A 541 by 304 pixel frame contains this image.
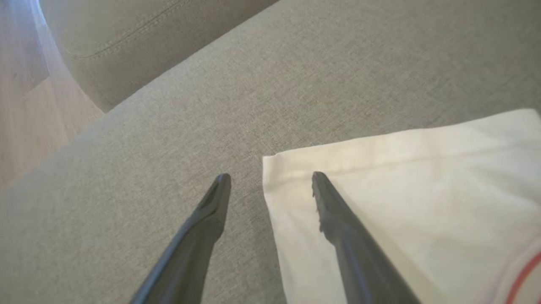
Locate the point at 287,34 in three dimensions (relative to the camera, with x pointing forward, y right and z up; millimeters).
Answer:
(155, 13, 96)

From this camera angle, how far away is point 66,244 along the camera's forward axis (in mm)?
131

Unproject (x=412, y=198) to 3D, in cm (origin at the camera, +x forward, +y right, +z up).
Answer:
(9.9, 6.9, -1.8)

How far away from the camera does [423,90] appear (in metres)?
0.117

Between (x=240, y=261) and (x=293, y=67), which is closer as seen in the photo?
(x=240, y=261)

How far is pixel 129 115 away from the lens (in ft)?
0.540

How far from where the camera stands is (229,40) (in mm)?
174

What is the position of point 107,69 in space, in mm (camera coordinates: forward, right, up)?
(248, -202, 115)

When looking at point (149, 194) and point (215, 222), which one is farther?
point (149, 194)

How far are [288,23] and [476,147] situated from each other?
0.487ft

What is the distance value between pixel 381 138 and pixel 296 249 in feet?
0.243

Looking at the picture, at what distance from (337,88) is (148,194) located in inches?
5.32

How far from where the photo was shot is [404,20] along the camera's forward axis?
0.136 metres

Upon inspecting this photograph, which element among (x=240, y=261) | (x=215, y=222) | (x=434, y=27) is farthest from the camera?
(x=434, y=27)

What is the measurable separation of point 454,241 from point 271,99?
0.120 m

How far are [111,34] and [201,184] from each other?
246mm

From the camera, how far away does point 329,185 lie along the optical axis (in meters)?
0.092

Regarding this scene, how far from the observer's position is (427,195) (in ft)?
0.321

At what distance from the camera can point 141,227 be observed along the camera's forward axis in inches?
4.84

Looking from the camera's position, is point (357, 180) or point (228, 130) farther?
point (228, 130)

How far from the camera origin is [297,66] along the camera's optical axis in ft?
0.460

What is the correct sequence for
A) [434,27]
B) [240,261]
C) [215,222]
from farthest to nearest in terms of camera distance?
1. [434,27]
2. [240,261]
3. [215,222]

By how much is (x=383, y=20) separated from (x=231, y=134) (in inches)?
5.16
